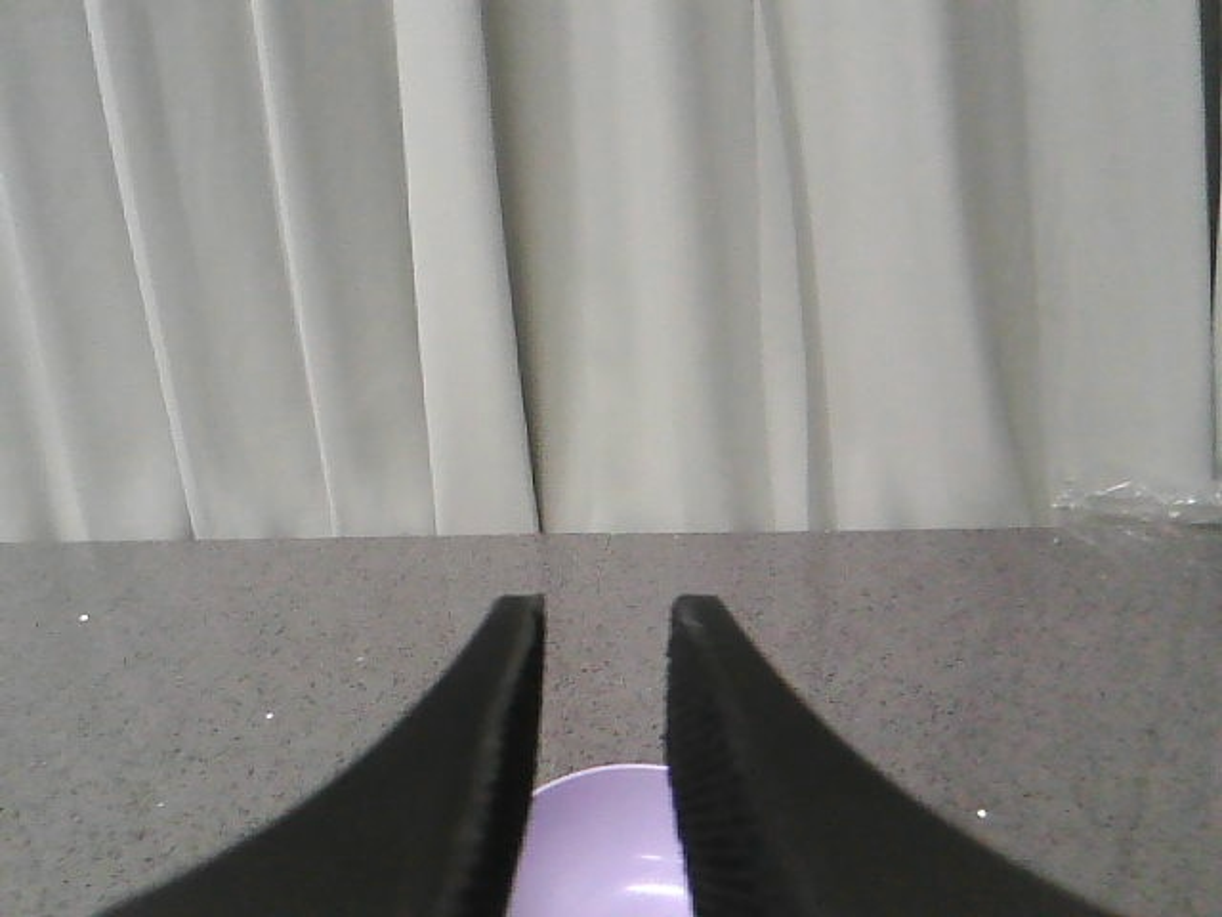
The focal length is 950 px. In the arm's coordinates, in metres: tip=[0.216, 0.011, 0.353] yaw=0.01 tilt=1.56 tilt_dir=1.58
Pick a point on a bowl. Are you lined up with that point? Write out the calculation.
Bowl: pixel (600, 845)
Where the gripper would land if it went straight down: below the image
Offset right in the image: about -0.013 m
Offset up in the image: about 0.237 m
Image right, in the arm's axes = (cos(yaw), sin(yaw)) = (cos(0.01), sin(0.01)) = (1.000, 0.010)
Image up, in the arm's axes = (-sin(yaw), cos(yaw)) = (-0.010, 1.000)
Move = offset right * image right + offset up * image up = -0.013 * (1.000, 0.010) + 0.237 * (-0.010, 1.000) = (-0.015, 0.237) m
New position = tip + move = (0.216, 0.011) + (-0.015, 0.237) = (0.201, 0.248) m
Distance to move = sqrt((-0.015)^2 + 0.237^2) = 0.237 m
Lined up (within 0.02 m)? 0.237 >= 0.02, so no
